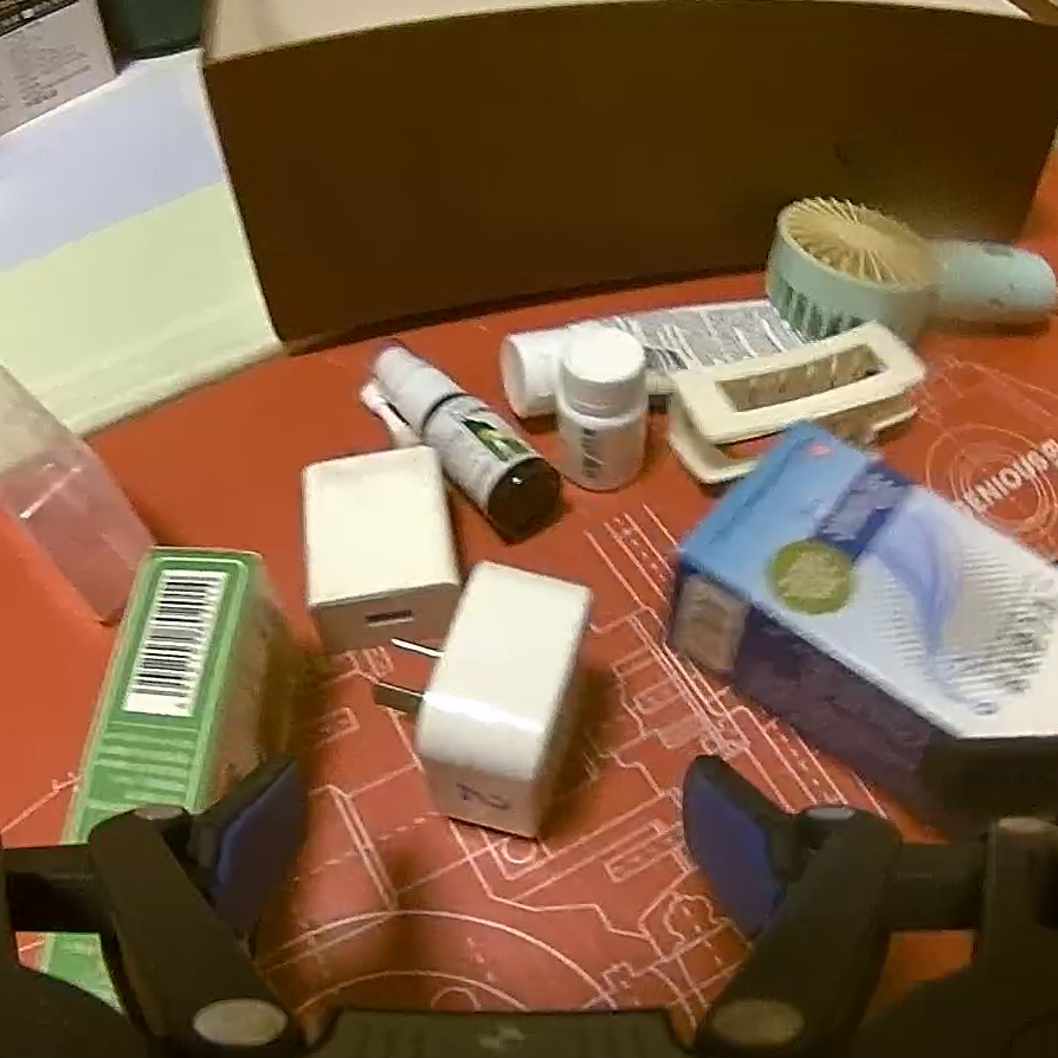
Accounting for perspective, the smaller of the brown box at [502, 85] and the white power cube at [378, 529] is the white power cube.
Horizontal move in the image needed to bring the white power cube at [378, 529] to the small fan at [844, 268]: right.
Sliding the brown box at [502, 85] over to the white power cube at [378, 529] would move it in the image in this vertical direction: down.
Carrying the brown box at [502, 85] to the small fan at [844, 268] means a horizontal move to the right in the frame.
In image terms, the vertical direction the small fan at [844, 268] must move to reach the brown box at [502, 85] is up.
